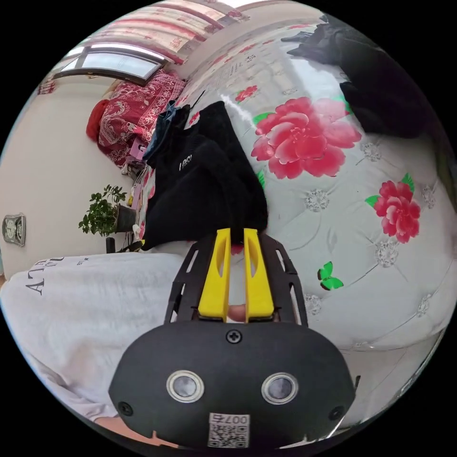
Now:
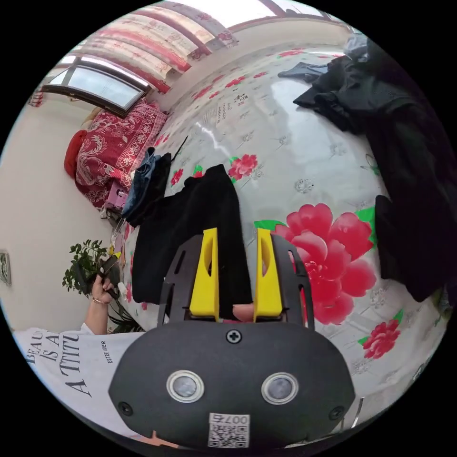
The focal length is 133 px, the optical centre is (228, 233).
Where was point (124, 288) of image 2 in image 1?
[138, 227]
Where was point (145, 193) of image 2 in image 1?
[166, 133]
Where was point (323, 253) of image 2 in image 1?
[304, 121]
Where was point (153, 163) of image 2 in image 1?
[174, 111]
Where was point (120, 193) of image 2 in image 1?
[141, 148]
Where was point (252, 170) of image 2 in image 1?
[252, 93]
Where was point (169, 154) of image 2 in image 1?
[188, 105]
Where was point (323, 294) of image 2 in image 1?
[308, 147]
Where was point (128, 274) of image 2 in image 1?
[143, 215]
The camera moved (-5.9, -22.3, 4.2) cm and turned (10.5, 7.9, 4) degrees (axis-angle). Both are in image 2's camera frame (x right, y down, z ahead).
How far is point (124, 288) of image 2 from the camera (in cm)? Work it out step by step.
Same point in image 1: (138, 227)
Lens distortion: too large to triangulate
Depth: about 72.5 cm
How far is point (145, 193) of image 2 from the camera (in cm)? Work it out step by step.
Same point in image 1: (166, 133)
Lens distortion: too large to triangulate
Depth: about 59.1 cm
